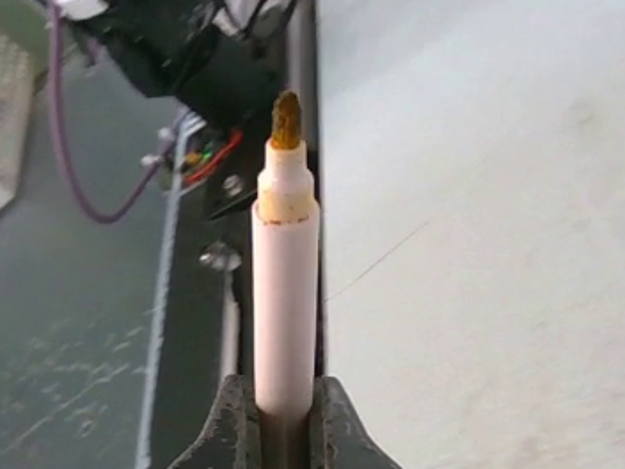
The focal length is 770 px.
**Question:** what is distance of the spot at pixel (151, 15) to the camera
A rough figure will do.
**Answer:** 50cm

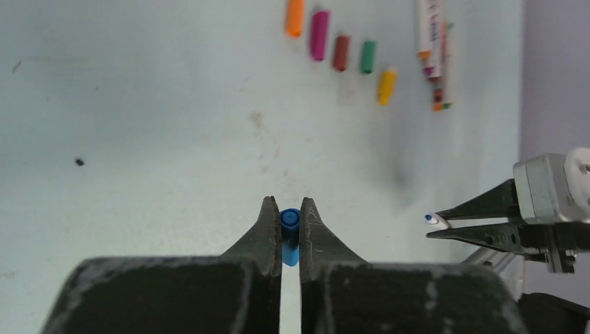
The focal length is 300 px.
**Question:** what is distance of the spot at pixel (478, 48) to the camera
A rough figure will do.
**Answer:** 46cm

